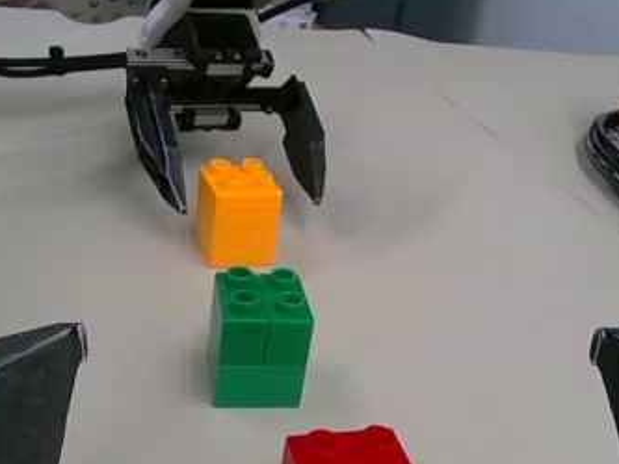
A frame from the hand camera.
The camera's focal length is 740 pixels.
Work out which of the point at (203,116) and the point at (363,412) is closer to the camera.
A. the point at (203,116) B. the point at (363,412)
B. the point at (363,412)
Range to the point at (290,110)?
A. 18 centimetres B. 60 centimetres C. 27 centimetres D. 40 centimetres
D. 40 centimetres
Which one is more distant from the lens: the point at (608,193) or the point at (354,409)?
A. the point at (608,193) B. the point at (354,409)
A. the point at (608,193)
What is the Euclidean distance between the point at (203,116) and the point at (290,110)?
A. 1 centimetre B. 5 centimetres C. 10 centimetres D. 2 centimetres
B. 5 centimetres
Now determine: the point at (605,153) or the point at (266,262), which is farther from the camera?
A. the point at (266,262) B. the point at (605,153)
B. the point at (605,153)
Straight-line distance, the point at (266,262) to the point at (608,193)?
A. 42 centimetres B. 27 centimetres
B. 27 centimetres
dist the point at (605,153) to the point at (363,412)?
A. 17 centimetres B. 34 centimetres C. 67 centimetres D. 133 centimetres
B. 34 centimetres
